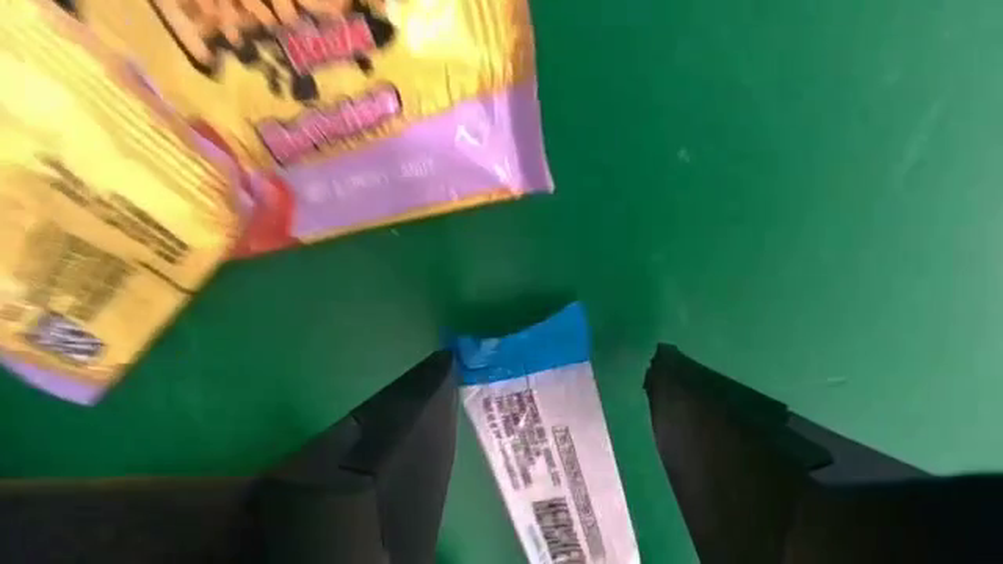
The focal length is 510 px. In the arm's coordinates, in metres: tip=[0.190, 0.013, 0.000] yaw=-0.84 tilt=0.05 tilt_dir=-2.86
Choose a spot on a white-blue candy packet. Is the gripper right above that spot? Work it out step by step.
White-blue candy packet: pixel (532, 423)
Where the gripper would land: (558, 366)
Error right in the image ≈ -0.006 m
Error up in the image ≈ -0.015 m
Image right, in the arm's axes = (cos(yaw), sin(yaw)) = (cos(-0.84), sin(-0.84)) = (0.667, -0.745)
Image up, in the arm's axes = (-sin(yaw), cos(yaw)) = (0.745, 0.667)
Move = error right × image right + error up × image up = -0.006 × (0.667, -0.745) + (-0.015) × (0.745, 0.667) = (-0.015, -0.006) m
Goal = tip + move = (0.190, 0.013) + (-0.015, -0.006) = (0.175, 0.007) m
Distance to move = √((-0.015)² + (-0.006)²) = 0.016 m
Lined up (within 0.02 m)? 0.016 < 0.02, so yes
